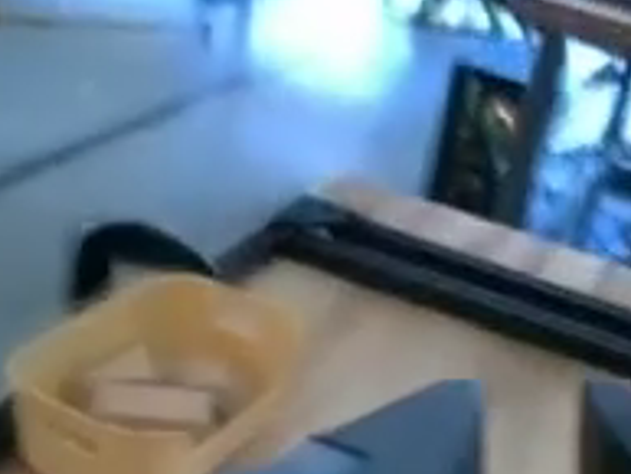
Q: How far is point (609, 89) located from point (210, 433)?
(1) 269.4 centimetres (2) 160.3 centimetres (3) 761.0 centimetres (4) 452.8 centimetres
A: 1
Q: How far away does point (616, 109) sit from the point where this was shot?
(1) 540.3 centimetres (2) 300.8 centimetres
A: 2
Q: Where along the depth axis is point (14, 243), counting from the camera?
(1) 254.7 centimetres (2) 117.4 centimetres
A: 1
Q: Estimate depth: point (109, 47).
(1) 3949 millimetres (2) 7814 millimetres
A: 1
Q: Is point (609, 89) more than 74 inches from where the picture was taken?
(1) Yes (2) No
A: 1
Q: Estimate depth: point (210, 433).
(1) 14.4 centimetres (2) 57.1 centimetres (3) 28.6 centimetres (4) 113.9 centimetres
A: 2
